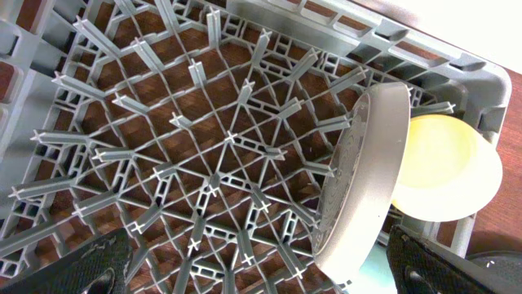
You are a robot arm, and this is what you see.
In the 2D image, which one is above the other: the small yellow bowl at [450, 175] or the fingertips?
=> In the 2D image, the small yellow bowl at [450, 175] is above the fingertips.
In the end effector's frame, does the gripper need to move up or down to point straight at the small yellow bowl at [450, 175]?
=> You'd move down.
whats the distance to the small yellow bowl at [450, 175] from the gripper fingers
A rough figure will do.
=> Distance is 237 millimetres.
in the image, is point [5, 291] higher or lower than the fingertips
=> In the image, point [5, 291] appears lower than the fingertips.
